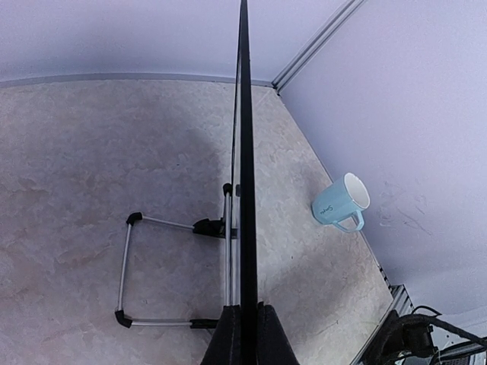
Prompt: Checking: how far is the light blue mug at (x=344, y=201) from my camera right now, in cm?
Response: approximately 50.3 centimeters

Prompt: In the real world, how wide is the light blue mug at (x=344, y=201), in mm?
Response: approximately 115 millimeters

